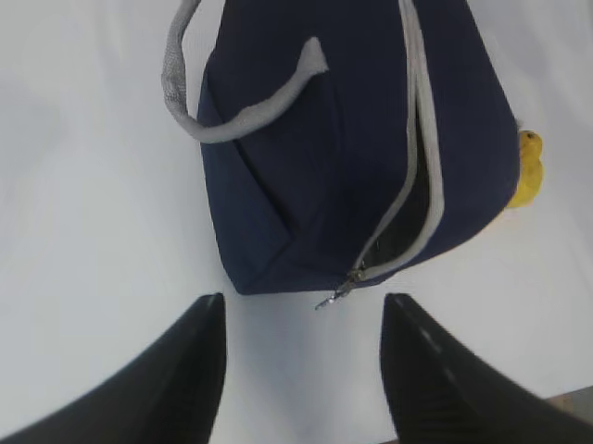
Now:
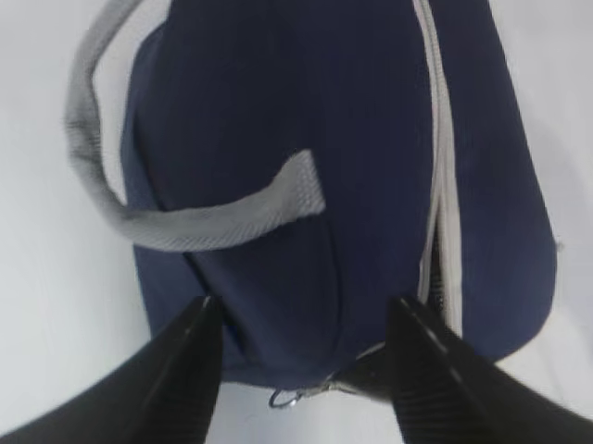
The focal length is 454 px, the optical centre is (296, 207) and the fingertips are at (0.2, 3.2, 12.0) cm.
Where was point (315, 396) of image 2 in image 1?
[348, 295]
